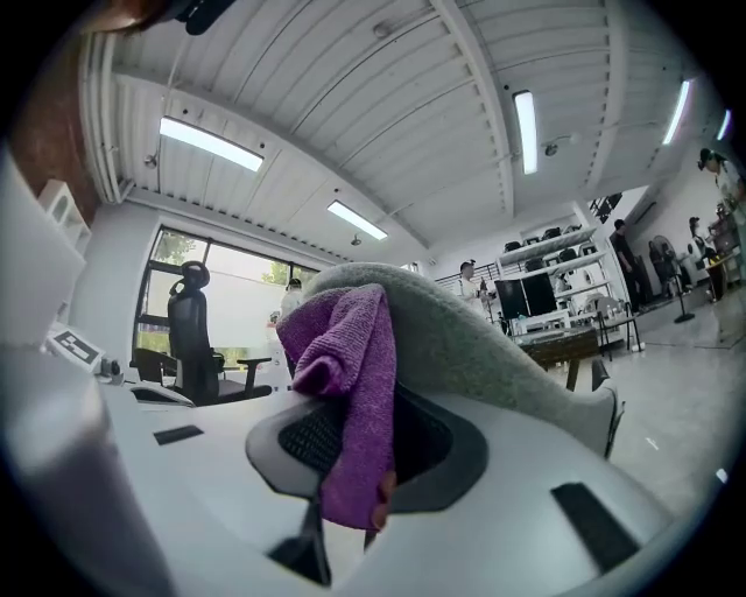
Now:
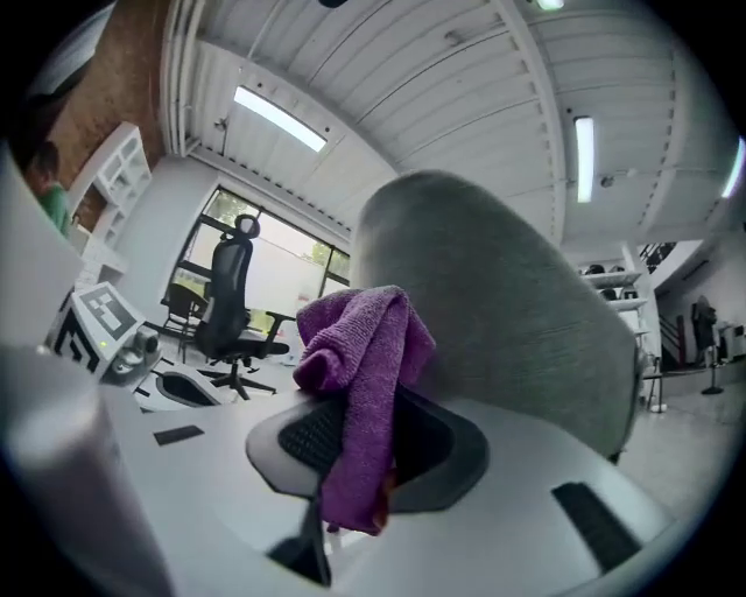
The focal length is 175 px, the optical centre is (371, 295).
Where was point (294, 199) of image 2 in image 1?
[241, 224]
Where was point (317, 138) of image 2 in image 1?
[253, 156]
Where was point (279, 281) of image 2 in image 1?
[244, 312]
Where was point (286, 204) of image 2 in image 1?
[234, 230]
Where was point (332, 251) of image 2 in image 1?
[292, 267]
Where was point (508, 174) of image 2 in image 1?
[452, 160]
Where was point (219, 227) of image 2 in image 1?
[170, 271]
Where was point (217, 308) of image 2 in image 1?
[187, 372]
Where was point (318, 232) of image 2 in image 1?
[273, 252]
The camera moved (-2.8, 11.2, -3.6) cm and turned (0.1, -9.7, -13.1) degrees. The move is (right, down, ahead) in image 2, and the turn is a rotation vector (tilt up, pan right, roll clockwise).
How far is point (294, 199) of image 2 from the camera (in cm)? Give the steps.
Match in image 1: (241, 224)
Lens distortion: too large to triangulate
Depth by eye ~ 301.8 cm
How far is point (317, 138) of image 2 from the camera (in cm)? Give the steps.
Match in image 1: (253, 156)
Lens distortion: too large to triangulate
Depth by eye ~ 155.5 cm
